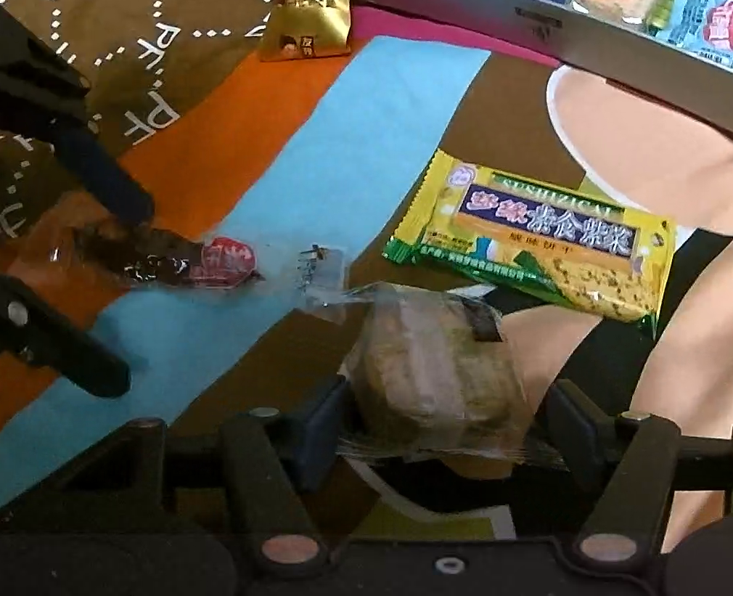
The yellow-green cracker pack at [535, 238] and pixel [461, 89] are 8.1 cm apart.
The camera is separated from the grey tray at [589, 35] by 19.8 cm.
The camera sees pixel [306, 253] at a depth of 21.8 cm.
